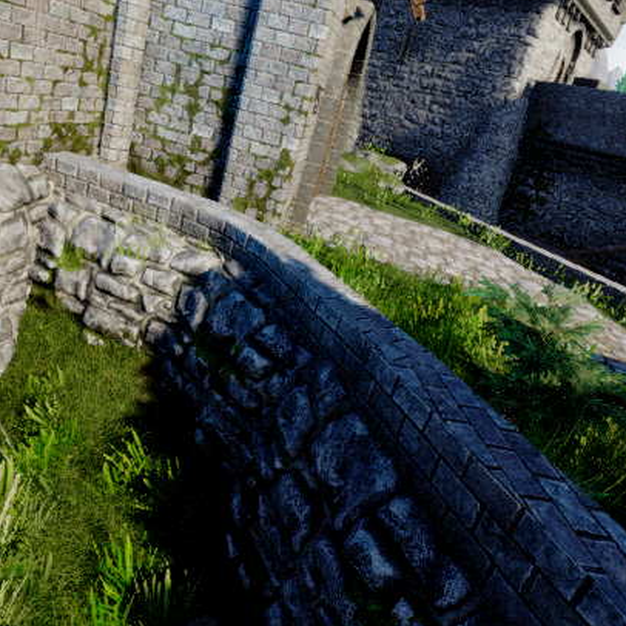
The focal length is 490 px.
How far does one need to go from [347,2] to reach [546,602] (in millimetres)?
7465

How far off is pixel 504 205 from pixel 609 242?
5.21 m

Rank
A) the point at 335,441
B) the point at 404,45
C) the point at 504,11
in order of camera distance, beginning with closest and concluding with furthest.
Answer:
the point at 335,441 → the point at 504,11 → the point at 404,45

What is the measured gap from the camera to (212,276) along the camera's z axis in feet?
17.4

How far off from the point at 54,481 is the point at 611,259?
2475 cm

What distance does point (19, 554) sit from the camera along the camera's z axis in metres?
3.88

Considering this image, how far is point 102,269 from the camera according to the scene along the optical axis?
5634mm

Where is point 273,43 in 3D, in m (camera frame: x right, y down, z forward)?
(-0.54, -3.65, 6.30)

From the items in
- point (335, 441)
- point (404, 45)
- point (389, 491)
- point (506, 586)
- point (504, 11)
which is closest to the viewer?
point (506, 586)

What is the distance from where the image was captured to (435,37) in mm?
25133

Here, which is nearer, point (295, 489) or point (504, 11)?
point (295, 489)

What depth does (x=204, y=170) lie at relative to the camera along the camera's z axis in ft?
24.0

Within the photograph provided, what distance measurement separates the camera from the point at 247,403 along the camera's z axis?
14.4 ft

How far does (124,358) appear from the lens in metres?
5.68

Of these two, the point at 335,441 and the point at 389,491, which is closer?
the point at 389,491

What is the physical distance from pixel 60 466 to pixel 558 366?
4738mm

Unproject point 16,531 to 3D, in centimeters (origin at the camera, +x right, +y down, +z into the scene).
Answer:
(-264, 191, 439)

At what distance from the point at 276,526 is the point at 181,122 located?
5776 mm

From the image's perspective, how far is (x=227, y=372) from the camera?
4.57 m

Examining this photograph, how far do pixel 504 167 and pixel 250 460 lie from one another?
24.1 metres

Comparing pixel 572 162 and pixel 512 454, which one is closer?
pixel 512 454

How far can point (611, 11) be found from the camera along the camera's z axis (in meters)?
26.4

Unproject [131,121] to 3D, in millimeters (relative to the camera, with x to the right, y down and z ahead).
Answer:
(-2821, -2983, 7151)
